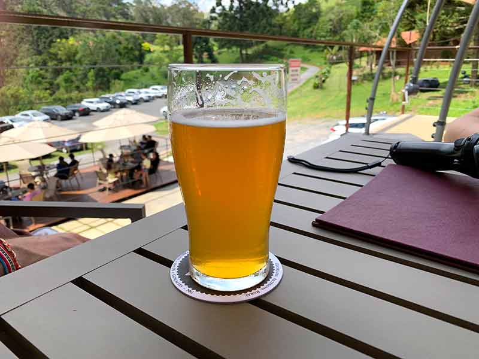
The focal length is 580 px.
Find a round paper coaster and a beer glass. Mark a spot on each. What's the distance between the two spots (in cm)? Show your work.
Round paper coaster: at (222, 296), depth ≈ 43.8 cm
Beer glass: at (227, 166), depth ≈ 43.3 cm
Offset in the image plane ≈ 9.7 cm
Depth offset = 43.8 - 43.3 = 0.5 cm
Distance = √(offset in the image plane² + depth offset²) = √(9.7² + 0.5²) = 9.7 cm
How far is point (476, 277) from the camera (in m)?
0.44
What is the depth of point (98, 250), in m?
0.45
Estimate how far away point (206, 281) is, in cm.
44.1
